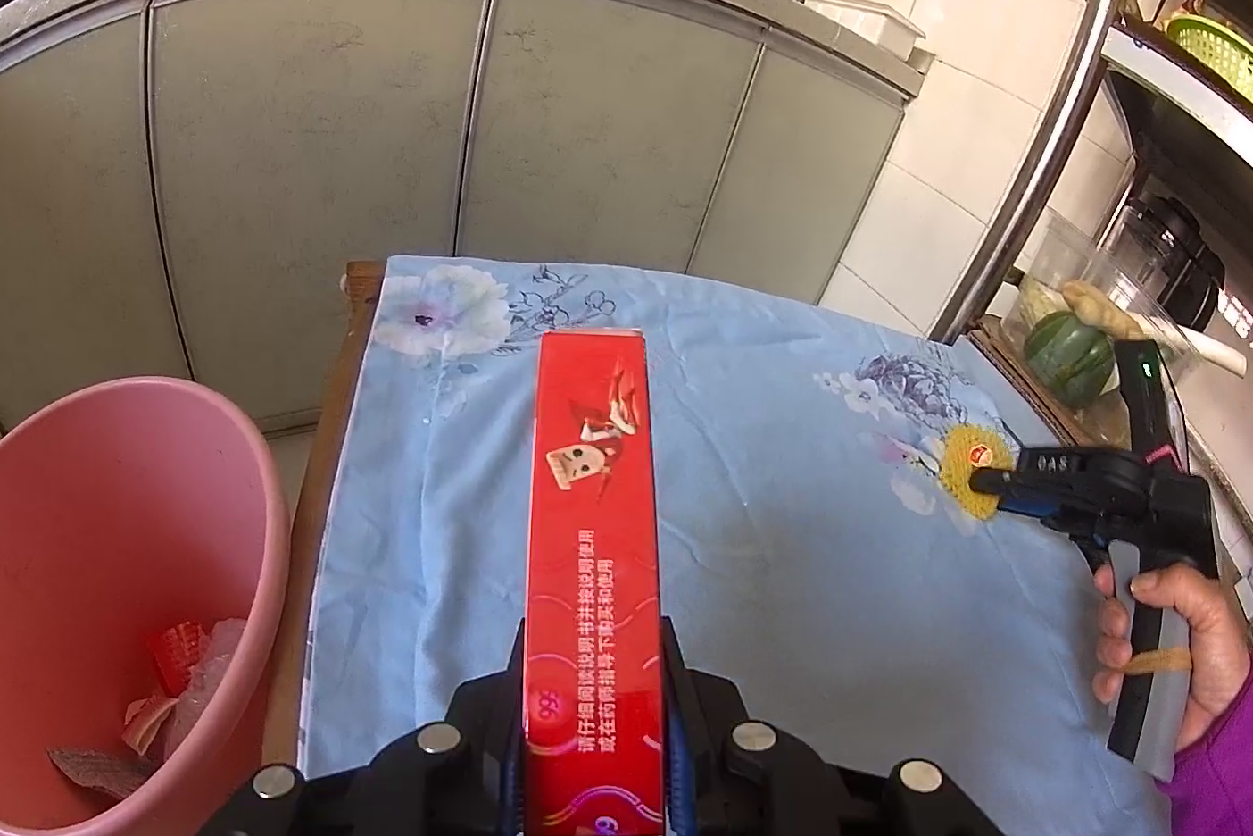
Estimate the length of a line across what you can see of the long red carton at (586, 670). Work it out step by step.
Real size ≈ 2.3 cm
Edges: (524, 671), (661, 670)
Size in pixels = √((661 − 524)² + (671 − 670)²) = 137 px
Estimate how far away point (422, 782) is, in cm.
6.7
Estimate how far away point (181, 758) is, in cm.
11.2
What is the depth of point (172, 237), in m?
0.46
